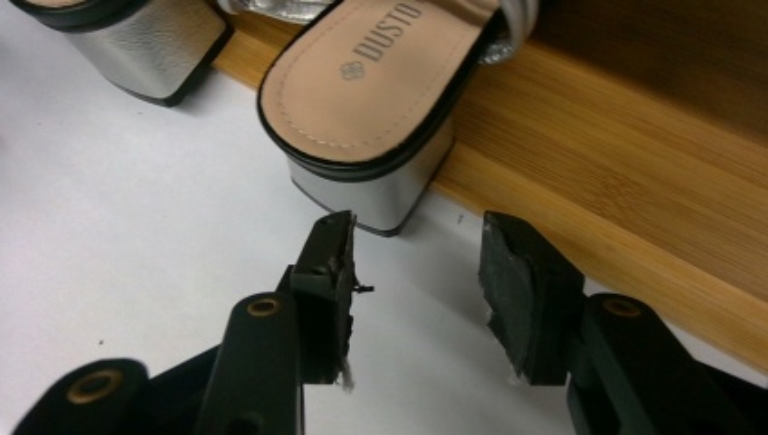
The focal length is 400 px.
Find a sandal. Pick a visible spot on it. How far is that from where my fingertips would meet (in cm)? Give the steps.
Where the fingertips would meet: pixel (414, 240), depth ~ 11.2 cm
Sandal: pixel (363, 84), depth ~ 11.6 cm
Forward = object depth - fingertip depth = 11.6 - 11.2 = 0.4 cm
Right of the fingertips ~ -1.5 cm
Down from the fingertips ~ -4.6 cm
Total distance = sqrt(forward**2 + right**2 + down**2) = sqrt(0.4**2 + (-1.5)**2 + (-4.6)**2) = 4.9 cm
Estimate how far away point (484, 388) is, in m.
0.14
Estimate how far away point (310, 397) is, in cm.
14.9
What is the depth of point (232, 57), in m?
0.18
